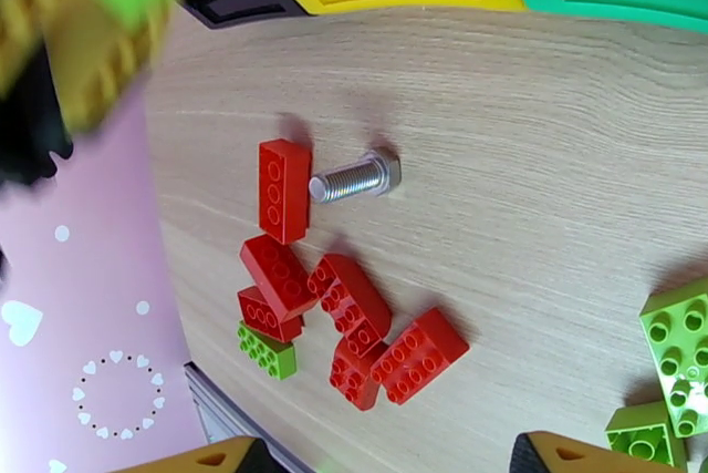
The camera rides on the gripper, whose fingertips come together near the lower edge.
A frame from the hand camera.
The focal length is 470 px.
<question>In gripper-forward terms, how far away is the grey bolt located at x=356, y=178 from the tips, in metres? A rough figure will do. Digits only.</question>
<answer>0.16</answer>
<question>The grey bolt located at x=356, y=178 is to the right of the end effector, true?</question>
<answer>no</answer>
